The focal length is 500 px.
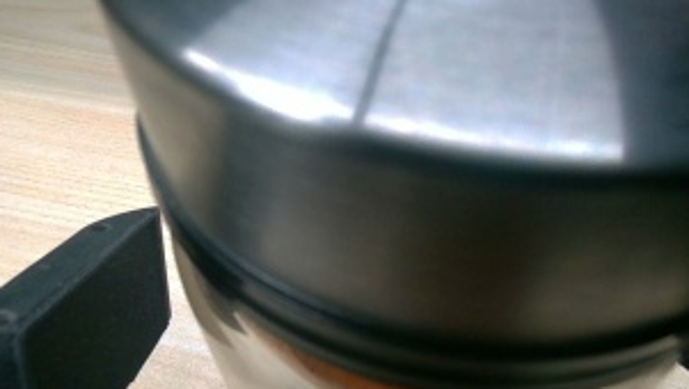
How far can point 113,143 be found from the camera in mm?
270

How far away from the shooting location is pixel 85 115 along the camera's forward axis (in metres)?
0.282

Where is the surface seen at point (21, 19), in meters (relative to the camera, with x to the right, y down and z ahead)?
(-0.220, -0.119, 0.342)

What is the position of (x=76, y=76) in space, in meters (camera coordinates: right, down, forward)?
(-0.162, -0.071, 0.304)

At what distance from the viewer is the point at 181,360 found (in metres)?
0.195

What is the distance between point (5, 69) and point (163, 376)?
228 mm

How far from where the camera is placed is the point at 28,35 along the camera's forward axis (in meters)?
0.330

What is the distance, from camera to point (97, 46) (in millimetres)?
324

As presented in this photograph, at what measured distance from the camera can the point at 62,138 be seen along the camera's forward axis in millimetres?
270

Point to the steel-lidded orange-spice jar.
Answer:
[447, 202]

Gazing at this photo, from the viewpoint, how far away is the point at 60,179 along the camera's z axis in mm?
253

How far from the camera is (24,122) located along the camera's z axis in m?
0.278
